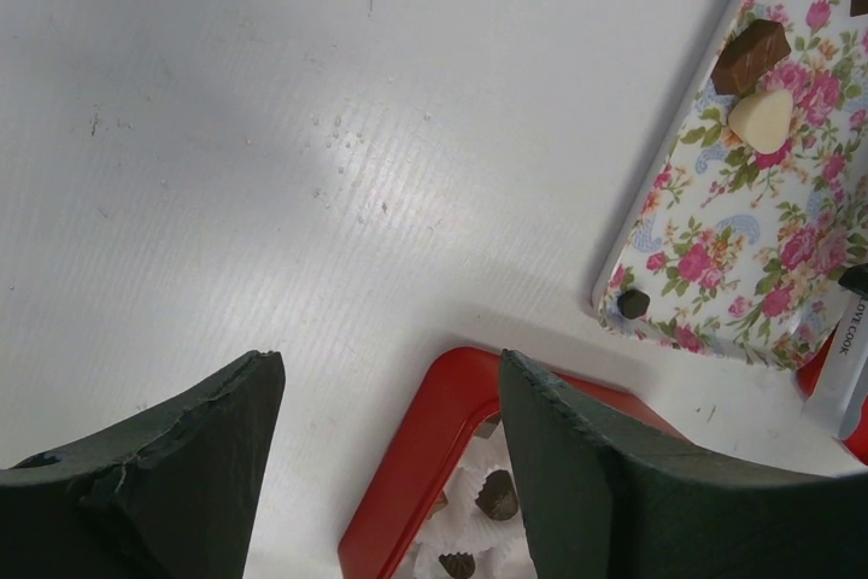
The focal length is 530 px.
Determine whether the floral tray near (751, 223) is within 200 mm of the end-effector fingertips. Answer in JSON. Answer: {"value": false}
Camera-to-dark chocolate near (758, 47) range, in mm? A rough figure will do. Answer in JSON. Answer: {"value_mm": 269}
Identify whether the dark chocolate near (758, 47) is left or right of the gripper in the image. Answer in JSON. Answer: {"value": "right"}
